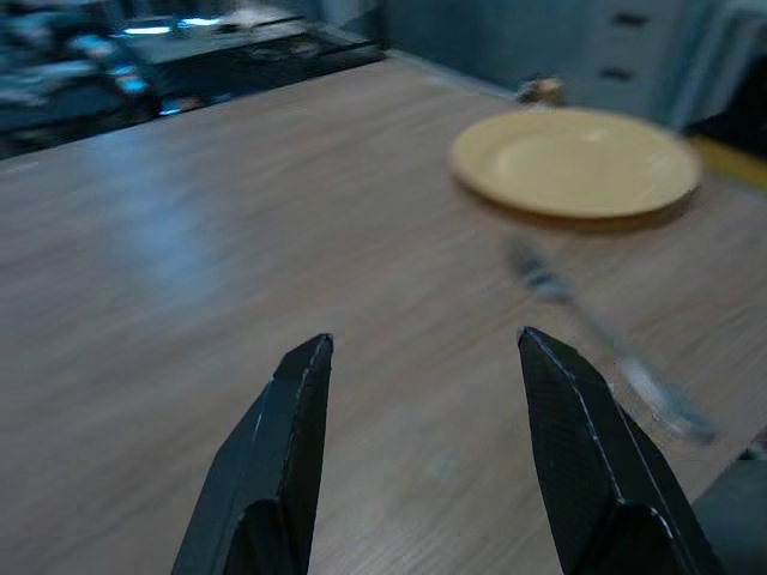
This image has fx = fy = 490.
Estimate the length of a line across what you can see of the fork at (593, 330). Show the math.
Physical span ≈ 17.1 cm
Endpoints: (511, 248), (706, 442)
Apparent span = √((706 - 511)² + (442 - 248)²) = 275 px
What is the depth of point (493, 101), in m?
0.60
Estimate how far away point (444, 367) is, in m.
0.28
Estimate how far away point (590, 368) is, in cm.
8.7
